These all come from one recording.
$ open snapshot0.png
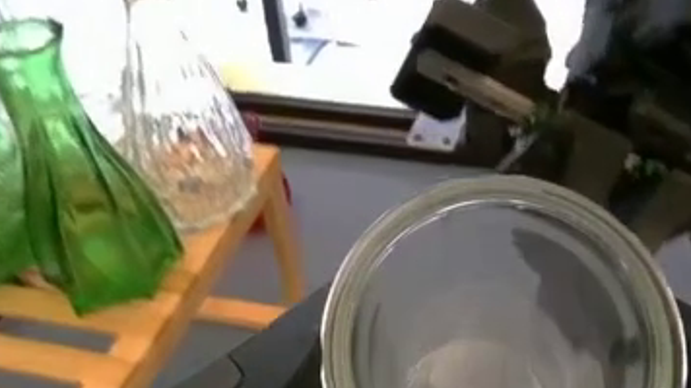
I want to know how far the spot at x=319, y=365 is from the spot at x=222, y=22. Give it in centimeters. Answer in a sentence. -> The distance is about 312.7 cm.
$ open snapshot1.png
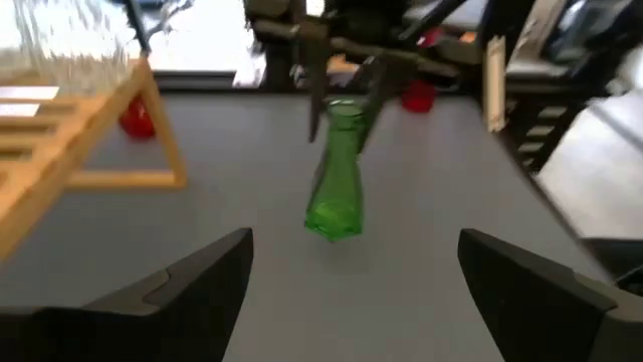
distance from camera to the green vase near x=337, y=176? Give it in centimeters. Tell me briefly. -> Close to 27.7 cm.
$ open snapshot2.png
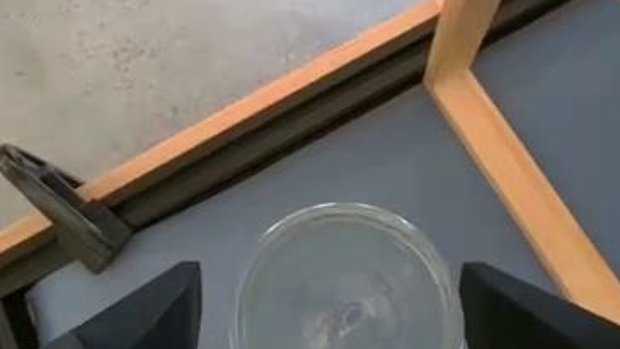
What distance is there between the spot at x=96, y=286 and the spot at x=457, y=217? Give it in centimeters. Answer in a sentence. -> My estimate is 17.0 cm.
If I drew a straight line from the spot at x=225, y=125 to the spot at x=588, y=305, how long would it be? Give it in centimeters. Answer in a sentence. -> I get 17.5 cm.
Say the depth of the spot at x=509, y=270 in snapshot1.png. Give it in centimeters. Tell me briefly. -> Maybe 8.0 cm.
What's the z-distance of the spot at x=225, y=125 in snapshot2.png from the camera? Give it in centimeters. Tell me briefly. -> Looks like 26.0 cm.
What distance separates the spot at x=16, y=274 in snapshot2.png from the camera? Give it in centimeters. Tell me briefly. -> 24.8 cm from the camera.
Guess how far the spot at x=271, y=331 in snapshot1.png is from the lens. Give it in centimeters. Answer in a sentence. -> The camera is 29.6 cm from the spot at x=271, y=331 in snapshot1.png.
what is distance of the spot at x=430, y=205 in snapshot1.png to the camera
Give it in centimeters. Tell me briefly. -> 41.6 cm from the camera.
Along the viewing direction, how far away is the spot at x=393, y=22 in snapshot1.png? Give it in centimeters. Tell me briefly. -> 24.8 cm, roughly.
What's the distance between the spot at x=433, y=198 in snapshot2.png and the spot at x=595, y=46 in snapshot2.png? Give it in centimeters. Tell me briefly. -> Roughly 10.7 cm in a straight line.
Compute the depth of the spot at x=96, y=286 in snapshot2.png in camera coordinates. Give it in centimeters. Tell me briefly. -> Maybe 25.3 cm.
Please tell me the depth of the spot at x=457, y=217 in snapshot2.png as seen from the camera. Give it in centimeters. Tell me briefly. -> Somewhere near 25.1 cm.
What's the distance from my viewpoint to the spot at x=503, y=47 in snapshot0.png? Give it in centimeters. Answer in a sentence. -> Its depth is about 21.1 cm.
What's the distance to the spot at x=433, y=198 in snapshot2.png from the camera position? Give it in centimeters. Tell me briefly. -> Maybe 25.4 cm.
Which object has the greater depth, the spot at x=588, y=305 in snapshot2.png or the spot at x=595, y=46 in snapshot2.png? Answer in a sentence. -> The spot at x=595, y=46 in snapshot2.png is further.
